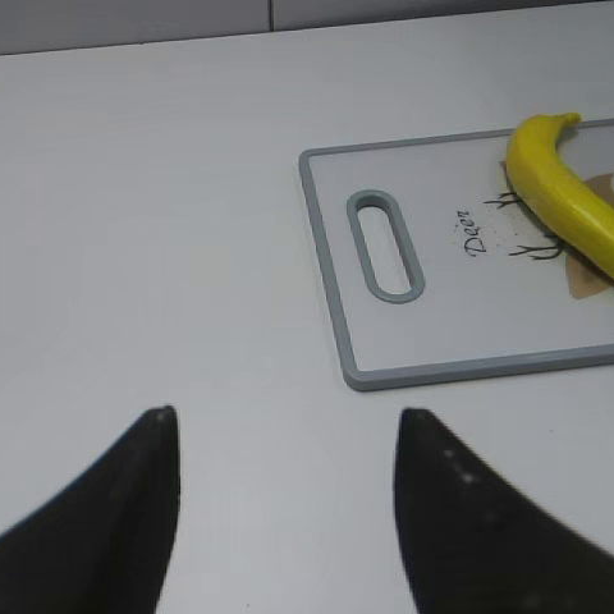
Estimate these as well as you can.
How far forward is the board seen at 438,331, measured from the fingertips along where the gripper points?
Only counting the approach direction, the board seen at 438,331 is forward of the fingertip plane by 26.0 centimetres.
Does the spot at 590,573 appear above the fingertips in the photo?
No.
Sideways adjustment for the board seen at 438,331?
The lateral move that lines the hand up with the board seen at 438,331 is 10.0 centimetres to the right.
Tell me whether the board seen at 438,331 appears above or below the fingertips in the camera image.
The board seen at 438,331 appears above the fingertips in the camera image.
